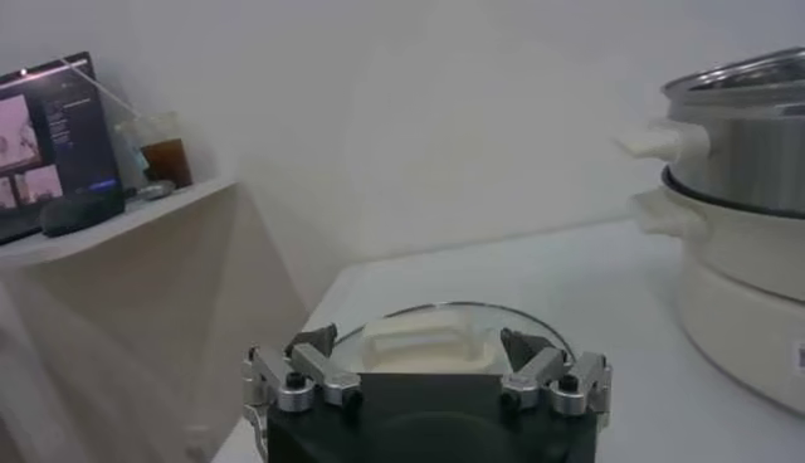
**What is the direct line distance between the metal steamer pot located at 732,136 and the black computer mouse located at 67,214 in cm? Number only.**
67.9

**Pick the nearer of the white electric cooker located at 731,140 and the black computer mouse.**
white electric cooker

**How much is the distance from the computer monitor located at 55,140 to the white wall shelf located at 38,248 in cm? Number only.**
39.6

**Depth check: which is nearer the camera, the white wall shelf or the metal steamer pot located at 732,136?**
metal steamer pot

